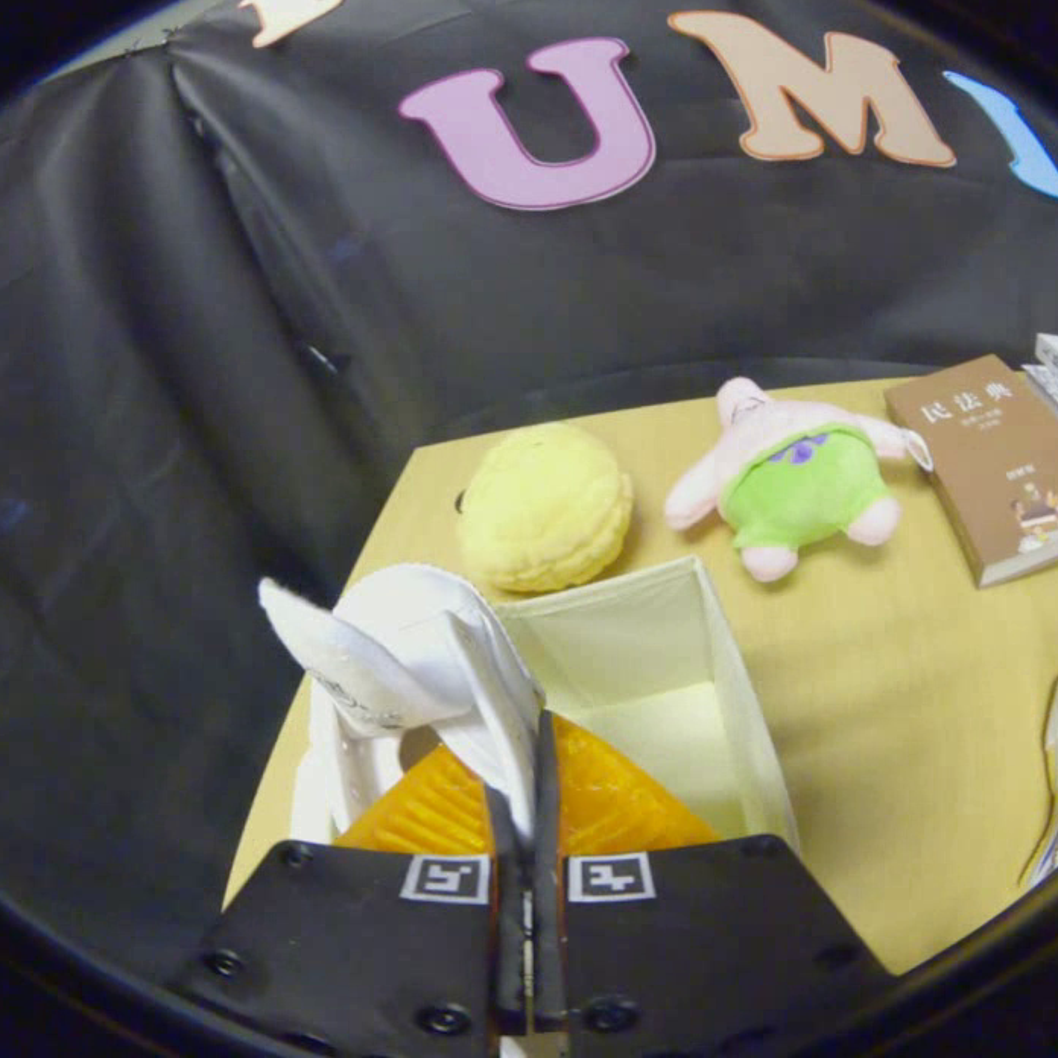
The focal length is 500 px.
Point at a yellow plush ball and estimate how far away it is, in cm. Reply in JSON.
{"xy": [551, 493], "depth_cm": 40.4}
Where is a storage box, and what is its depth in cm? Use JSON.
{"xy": [624, 642], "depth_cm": 27.5}
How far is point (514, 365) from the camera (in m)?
0.776
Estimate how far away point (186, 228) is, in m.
0.490
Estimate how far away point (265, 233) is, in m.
0.599
